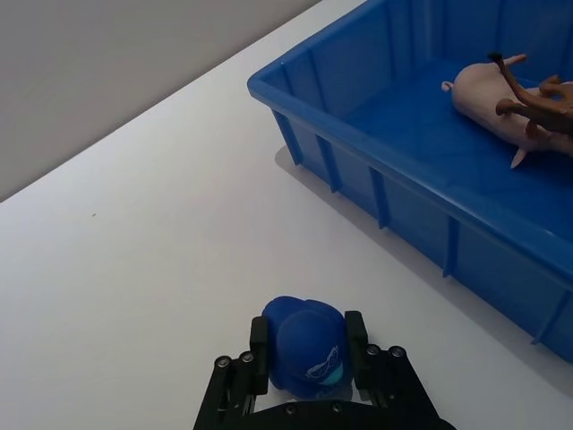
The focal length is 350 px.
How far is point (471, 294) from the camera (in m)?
0.171
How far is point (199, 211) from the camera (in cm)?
27.7
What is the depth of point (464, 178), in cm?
21.2
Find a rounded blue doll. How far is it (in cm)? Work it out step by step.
Pixel: (307, 351)
Edges: (270, 353), (347, 344)
Size in pixels = √((347 - 270)² + (353 - 344)²) = 78 px
Physical size ≈ 3.5 cm
Depth = focal length × physical size / size in pixels = 350 × 3.5 / 78 = 15.7 cm
